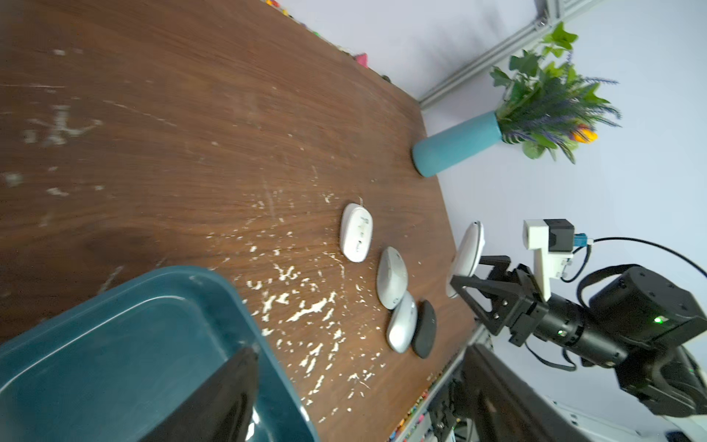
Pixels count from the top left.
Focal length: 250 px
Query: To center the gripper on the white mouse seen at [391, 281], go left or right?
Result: Right
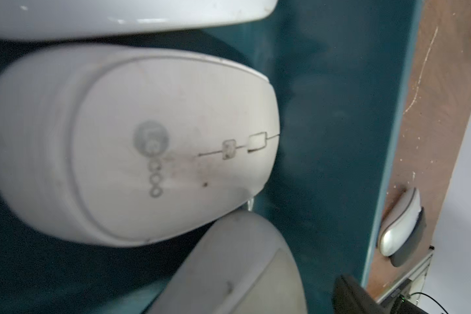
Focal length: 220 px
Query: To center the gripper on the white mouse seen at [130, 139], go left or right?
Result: Left
